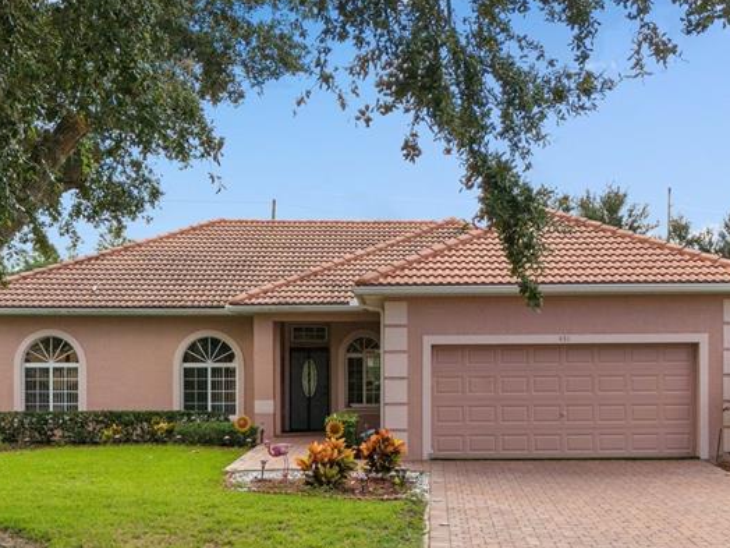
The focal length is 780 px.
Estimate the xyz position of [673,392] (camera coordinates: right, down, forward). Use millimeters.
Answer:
(5764, 2202, 14014)

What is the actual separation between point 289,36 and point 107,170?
2538 millimetres

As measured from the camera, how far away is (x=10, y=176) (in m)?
5.39

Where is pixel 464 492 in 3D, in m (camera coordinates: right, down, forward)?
(1.45, 3.18, 10.98)

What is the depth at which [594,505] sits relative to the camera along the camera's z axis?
32.6 ft

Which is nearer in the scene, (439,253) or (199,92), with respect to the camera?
(199,92)

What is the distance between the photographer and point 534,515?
9.40 metres

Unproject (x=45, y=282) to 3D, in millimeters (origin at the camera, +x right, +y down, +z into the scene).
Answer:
(-7750, 295, 20010)

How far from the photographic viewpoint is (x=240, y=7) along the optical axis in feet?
29.7

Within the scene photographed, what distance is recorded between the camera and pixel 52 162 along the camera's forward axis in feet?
26.1

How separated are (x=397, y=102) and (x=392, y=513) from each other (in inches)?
192

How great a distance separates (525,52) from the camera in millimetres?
7716

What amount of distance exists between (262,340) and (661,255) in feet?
29.2

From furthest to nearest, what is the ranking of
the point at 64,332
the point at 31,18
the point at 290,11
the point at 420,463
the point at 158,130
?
1. the point at 64,332
2. the point at 420,463
3. the point at 290,11
4. the point at 158,130
5. the point at 31,18

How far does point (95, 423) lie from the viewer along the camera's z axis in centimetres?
1813

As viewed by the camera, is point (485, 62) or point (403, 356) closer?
point (485, 62)

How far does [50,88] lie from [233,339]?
1352 centimetres

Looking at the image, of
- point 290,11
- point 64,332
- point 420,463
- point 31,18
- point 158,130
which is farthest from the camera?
point 64,332

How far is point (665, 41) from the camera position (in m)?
7.34

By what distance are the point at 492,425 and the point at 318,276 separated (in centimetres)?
639

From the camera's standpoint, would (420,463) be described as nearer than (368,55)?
No

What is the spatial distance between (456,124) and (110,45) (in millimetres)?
2733

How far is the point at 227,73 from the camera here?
9627 millimetres
